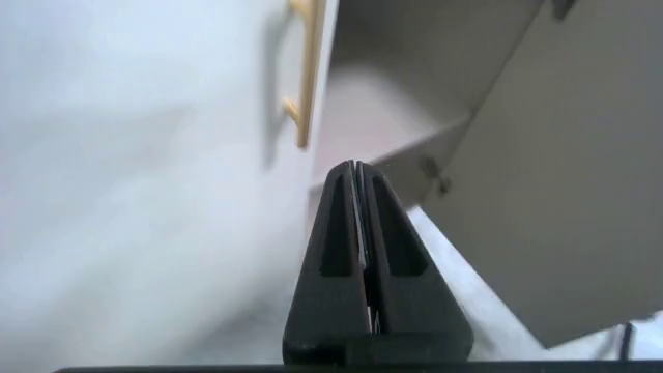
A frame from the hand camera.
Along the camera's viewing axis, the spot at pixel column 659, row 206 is 54.0 centimeters out.
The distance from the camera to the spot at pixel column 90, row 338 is 35.7 centimeters.
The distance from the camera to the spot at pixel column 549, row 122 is 59.2 centimeters.
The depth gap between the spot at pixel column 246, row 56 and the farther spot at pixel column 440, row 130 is 37.9 centimeters.
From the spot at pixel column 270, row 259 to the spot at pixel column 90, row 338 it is 22.4 centimeters.
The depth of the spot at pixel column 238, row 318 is 58.8 centimeters.
